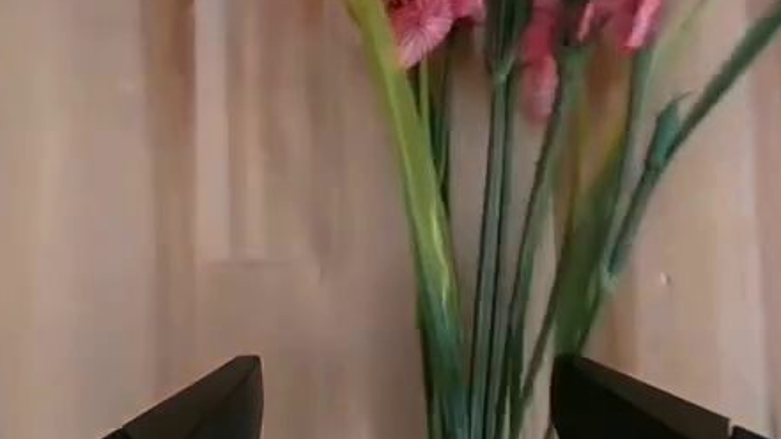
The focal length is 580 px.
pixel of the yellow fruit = No yellow fruit visible.
the bunched green stems near 493,315 left or right of hand = Right.
